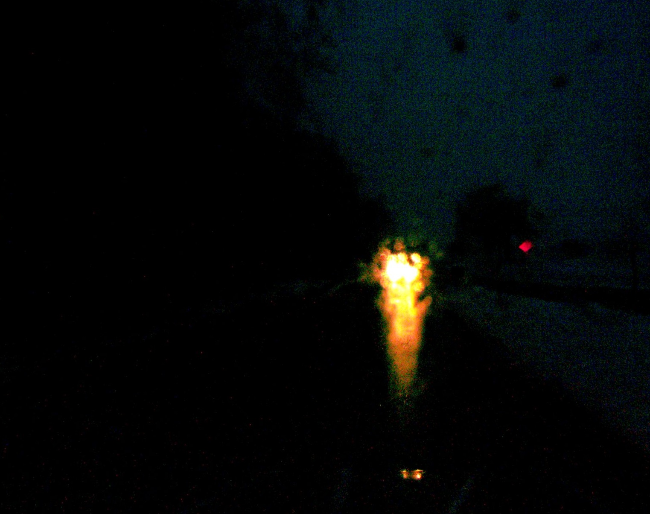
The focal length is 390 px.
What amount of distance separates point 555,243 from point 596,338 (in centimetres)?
2118

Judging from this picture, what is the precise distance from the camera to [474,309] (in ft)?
37.9

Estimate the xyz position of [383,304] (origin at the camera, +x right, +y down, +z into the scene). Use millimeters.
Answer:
(2528, 1951, 15684)

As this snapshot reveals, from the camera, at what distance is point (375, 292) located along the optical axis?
21.7 m

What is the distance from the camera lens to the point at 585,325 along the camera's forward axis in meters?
7.71

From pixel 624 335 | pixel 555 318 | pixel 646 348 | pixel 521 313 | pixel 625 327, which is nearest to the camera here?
pixel 646 348

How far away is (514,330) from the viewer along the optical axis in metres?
7.79

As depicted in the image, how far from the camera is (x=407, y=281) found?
98.9 ft

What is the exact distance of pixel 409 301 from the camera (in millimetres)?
16428

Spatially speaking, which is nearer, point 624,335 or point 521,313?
point 624,335

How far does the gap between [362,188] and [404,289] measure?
3128 cm

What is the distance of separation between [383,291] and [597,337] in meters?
15.8

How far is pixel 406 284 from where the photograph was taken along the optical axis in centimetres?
2705

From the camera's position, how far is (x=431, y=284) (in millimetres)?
26169

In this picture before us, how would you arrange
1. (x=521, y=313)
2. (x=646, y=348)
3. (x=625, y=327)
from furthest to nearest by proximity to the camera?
1. (x=521, y=313)
2. (x=625, y=327)
3. (x=646, y=348)

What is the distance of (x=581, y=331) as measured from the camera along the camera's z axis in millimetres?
7330

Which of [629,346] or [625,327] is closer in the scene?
[629,346]

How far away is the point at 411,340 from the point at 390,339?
50 cm

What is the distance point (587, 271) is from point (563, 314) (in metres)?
18.8

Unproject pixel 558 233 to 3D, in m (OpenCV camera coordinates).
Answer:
(15.56, -1.53, 24.67)

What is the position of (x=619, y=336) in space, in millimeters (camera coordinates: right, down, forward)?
(5275, 1403, 6495)

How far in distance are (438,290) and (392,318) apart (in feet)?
32.8
